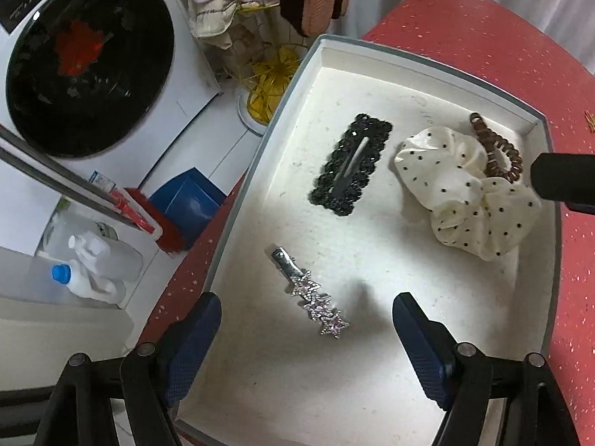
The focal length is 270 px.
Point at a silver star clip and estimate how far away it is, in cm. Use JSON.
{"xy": [312, 297], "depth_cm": 15.2}
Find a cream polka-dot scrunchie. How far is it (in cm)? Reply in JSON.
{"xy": [466, 193], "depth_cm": 12.7}
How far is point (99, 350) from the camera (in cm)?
57.6
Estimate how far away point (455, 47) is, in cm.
21.6
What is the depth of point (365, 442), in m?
0.125
